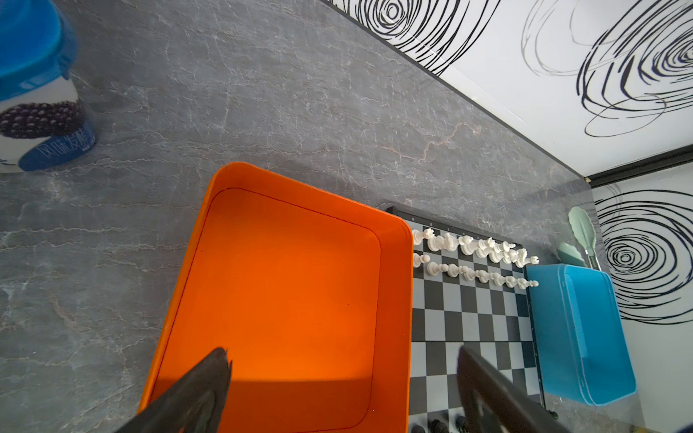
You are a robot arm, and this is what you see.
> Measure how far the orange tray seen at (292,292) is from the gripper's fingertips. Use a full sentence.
Distance from the claw tips to the orange tray seen at (292,292) is estimated at 14.2 centimetres.
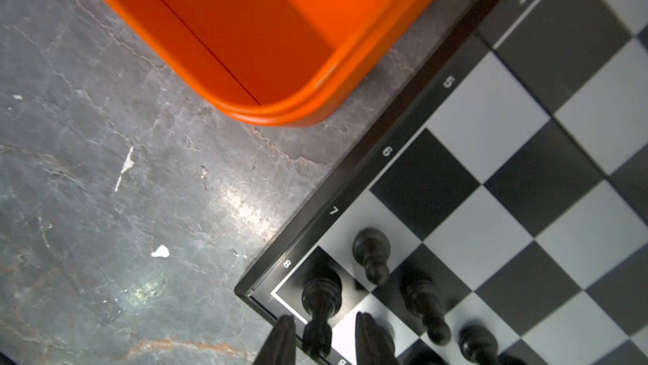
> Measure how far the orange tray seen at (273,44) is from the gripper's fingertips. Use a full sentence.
Distance from the claw tips to the orange tray seen at (273,44) is estimated at 10.9 centimetres.
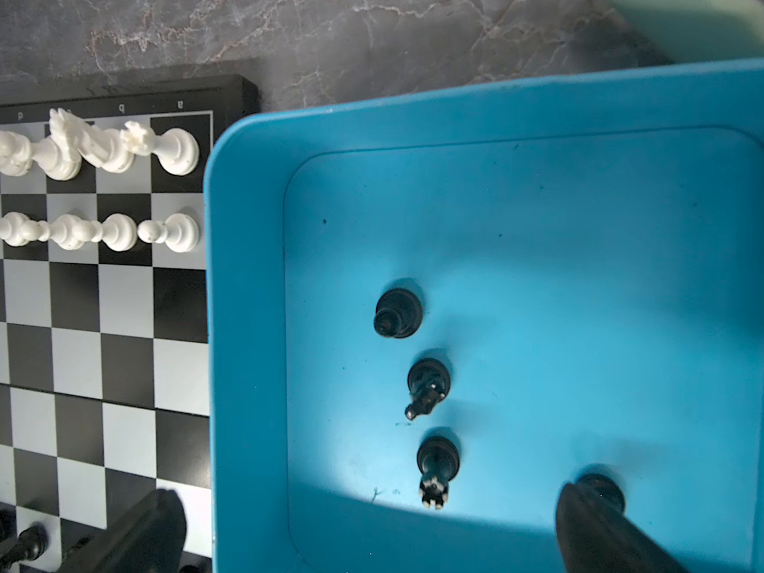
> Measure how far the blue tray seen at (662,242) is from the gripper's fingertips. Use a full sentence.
Distance from the claw tips to the blue tray seen at (662,242) is estimated at 13.2 centimetres.
